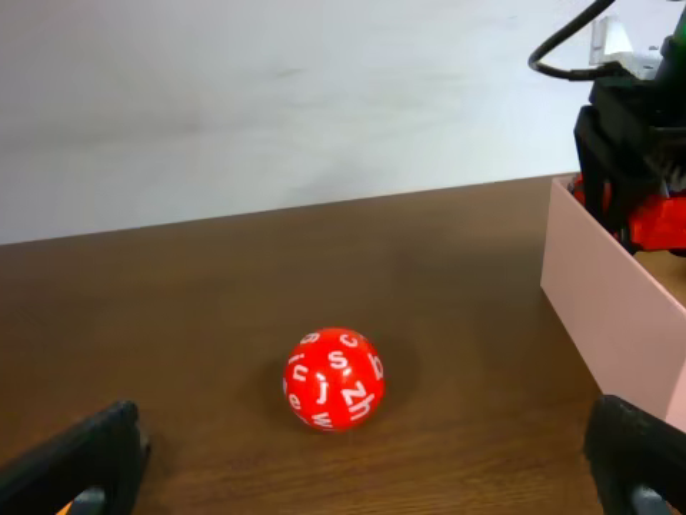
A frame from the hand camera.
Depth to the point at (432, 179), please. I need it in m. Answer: 0.628m
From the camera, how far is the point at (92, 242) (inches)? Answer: 24.4in
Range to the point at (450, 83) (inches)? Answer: 22.3in
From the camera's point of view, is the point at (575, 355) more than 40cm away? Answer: No
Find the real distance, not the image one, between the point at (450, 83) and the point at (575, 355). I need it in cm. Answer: 37.3cm
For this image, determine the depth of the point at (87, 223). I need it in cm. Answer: 63.9cm
